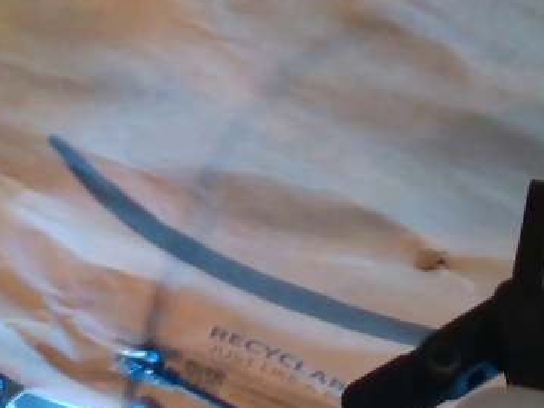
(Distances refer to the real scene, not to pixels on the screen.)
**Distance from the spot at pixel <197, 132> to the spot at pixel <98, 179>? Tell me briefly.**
About 68 mm apart.

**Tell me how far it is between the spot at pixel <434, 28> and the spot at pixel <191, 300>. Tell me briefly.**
It comes to 232 mm.

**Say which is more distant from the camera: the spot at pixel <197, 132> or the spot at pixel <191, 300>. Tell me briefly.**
The spot at pixel <191, 300> sits farther back.

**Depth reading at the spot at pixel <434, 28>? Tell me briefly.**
Roughly 255 mm.

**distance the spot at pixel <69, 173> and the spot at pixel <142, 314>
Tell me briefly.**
~117 mm

